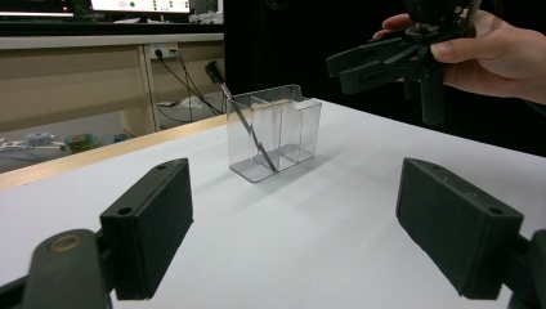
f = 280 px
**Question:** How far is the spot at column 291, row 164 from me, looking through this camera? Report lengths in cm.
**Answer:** about 40.5 cm

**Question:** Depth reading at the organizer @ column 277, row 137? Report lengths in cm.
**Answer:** about 36.3 cm

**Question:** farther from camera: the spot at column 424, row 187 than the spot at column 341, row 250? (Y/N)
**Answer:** N

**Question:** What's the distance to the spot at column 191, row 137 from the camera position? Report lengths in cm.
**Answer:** about 48.9 cm

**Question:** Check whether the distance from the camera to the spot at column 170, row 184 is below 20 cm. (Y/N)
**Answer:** Y

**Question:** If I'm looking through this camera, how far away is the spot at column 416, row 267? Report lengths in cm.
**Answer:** about 25.7 cm

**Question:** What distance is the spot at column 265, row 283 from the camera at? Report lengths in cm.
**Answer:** about 23.3 cm

